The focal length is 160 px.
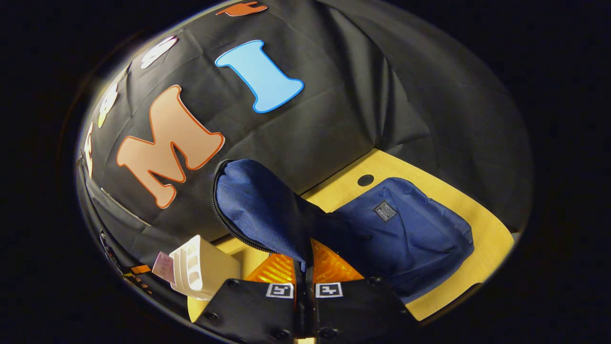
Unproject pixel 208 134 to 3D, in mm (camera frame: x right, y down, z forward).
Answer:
(-253, -124, 323)

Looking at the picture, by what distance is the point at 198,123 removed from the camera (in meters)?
0.302

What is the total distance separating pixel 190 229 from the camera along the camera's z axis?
42.6 cm

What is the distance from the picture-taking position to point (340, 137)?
44.7cm

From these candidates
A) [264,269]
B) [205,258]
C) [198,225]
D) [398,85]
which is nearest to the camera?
[264,269]

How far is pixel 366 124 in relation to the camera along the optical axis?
0.452 metres

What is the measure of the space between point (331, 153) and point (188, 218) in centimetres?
55.6

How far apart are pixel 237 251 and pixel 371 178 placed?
56.9 centimetres

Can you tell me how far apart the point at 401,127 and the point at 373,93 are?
178 mm

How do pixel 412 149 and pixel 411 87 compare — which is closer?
pixel 411 87

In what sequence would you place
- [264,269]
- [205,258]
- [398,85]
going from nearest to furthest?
[264,269] → [205,258] → [398,85]

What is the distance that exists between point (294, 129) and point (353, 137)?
0.644ft

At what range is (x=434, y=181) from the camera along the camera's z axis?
11.16 inches

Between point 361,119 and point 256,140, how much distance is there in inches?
13.10

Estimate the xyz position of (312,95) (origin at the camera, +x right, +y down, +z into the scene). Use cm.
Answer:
(1.8, -25.0, 36.4)

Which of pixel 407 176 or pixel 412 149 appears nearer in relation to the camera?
pixel 407 176

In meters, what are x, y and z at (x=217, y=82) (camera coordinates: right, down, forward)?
(-0.232, -0.278, 0.276)

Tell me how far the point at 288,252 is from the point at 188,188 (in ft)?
1.419

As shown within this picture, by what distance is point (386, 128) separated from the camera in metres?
0.476

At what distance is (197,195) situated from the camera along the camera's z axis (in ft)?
1.237

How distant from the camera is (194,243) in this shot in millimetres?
345

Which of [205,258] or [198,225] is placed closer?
[205,258]

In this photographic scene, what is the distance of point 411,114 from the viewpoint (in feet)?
1.335
